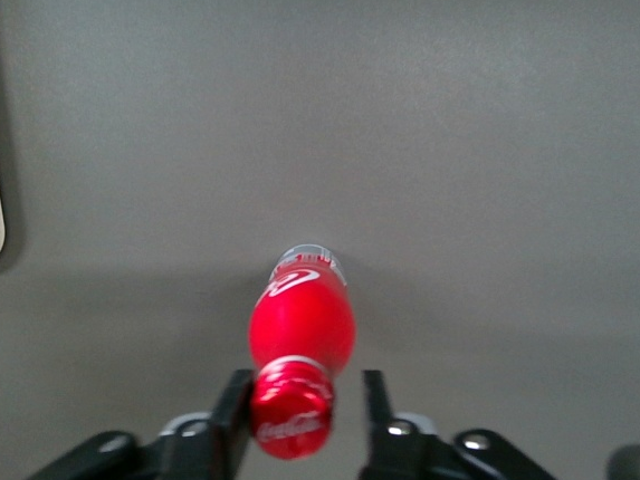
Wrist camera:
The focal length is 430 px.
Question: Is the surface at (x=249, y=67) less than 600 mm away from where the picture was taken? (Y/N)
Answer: Y.

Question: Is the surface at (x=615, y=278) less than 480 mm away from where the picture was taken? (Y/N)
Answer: Y.

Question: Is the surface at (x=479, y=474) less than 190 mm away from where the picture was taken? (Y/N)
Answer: Y.

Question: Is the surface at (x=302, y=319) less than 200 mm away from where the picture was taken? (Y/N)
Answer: Y.

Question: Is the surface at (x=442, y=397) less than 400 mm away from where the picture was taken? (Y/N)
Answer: Y.

